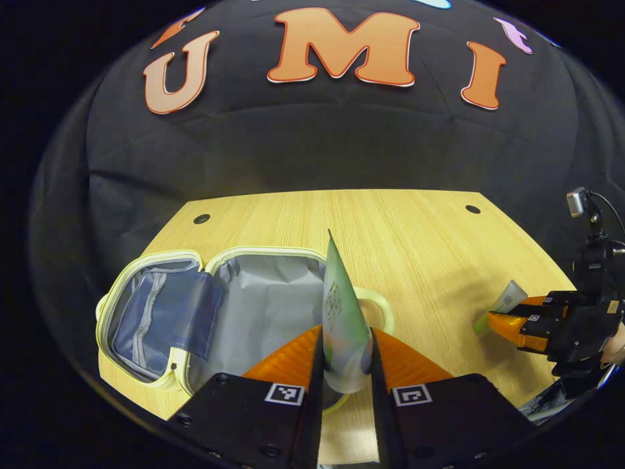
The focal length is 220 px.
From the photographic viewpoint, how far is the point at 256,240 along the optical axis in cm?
48.1

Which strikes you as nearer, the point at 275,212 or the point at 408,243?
the point at 408,243

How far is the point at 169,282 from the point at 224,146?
0.438 meters

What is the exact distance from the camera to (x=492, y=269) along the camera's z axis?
1.083 ft

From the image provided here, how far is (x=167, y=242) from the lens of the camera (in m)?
0.480

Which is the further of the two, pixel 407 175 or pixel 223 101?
pixel 407 175

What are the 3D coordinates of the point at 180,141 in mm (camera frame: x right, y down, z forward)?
(-423, -319, 514)

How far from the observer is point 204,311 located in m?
0.276

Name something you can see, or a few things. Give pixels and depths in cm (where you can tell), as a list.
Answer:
- wooden table (414, 242): 43.9 cm
- pale yellow suitcase (140, 314)

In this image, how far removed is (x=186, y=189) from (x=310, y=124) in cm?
49.3

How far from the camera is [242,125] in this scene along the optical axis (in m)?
0.493

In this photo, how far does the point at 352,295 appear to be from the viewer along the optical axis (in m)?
0.118

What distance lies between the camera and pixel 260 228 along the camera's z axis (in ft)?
1.712

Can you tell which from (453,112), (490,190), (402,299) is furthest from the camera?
(490,190)

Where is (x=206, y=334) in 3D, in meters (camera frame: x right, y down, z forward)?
(-0.165, 0.164, 0.259)

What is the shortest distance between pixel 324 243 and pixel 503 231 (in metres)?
0.525

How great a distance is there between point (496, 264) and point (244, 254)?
1.702ft

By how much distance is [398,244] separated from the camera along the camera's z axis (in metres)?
0.437
